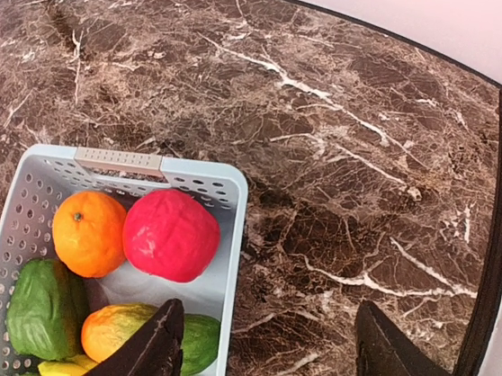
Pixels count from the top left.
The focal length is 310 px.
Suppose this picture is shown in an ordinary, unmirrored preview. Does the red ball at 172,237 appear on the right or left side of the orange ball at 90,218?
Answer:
right
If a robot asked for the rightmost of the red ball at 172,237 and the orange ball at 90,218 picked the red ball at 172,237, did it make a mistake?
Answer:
no
